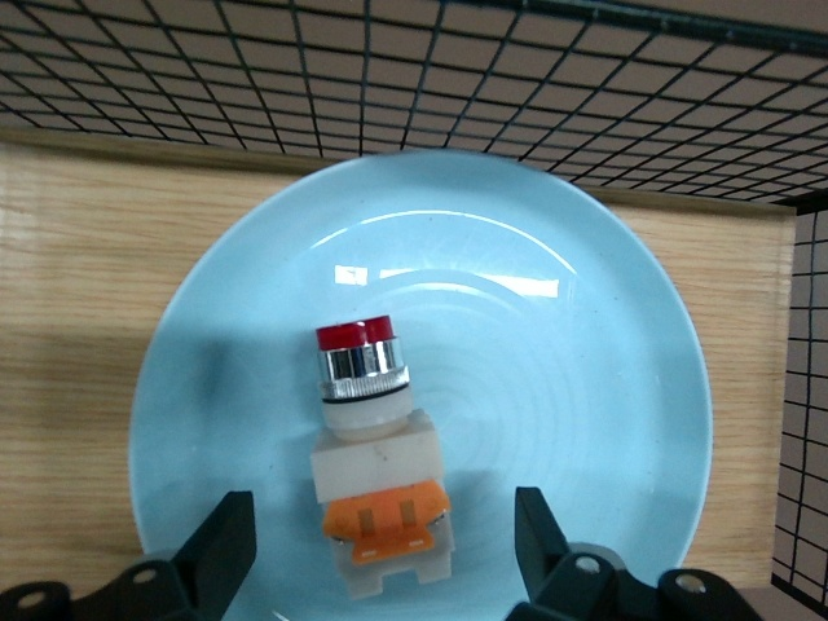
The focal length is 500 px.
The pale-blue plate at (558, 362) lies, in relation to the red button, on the right side of it in the image.
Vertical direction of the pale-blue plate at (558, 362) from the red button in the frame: up
